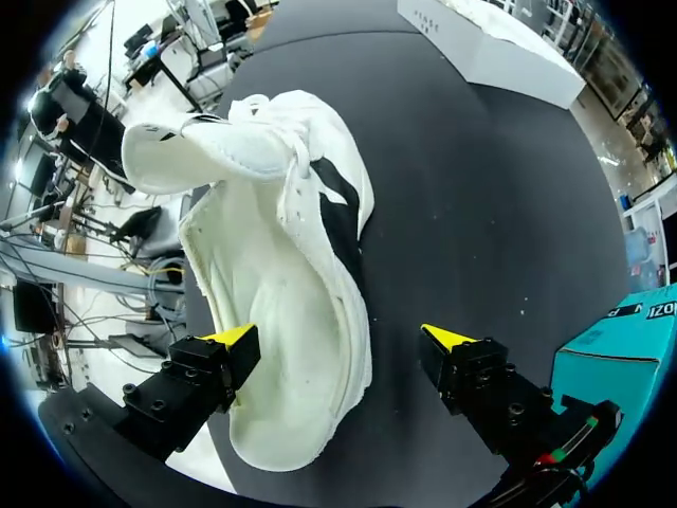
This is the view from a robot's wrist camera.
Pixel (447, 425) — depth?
14.5 cm
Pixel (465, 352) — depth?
6.7 cm
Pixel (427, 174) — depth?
20.0 cm
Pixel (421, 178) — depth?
20.0 cm
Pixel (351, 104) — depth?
23.2 cm
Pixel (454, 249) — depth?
18.2 cm
